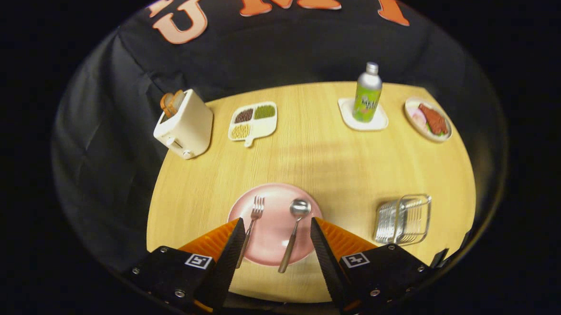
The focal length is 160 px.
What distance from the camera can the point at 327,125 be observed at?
0.417m

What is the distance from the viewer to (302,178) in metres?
0.356

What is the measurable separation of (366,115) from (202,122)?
1.605 feet

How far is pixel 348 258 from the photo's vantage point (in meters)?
0.064

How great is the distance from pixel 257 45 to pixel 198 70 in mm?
346

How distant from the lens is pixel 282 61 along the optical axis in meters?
0.524

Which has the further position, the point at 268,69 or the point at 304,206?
the point at 268,69

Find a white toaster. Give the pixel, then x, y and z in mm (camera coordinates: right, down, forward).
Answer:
[185,126], at (-257, -99, 363)

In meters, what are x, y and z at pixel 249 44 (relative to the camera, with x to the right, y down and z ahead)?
(-0.120, -0.515, 0.449)

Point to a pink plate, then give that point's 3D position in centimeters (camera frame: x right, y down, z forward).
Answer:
[274, 196], at (-1.4, 9.9, 34.0)

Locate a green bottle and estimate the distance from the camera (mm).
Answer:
(367, 95), 293 mm

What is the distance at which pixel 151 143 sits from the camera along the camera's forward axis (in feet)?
2.526

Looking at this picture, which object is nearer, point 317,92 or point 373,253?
point 373,253

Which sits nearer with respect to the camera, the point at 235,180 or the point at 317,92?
the point at 235,180

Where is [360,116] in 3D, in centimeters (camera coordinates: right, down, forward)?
(21.4, -12.7, 36.6)

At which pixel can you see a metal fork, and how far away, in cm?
[252,223], 31.2 cm

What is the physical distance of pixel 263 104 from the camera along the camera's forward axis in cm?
52.2

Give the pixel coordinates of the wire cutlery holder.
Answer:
(404, 218)

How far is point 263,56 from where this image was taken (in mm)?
512

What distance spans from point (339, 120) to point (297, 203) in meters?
0.286

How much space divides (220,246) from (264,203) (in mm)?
253

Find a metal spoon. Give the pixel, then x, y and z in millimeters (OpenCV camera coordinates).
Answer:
[294,232], at (28, 172, 280)

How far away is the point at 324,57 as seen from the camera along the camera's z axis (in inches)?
18.67
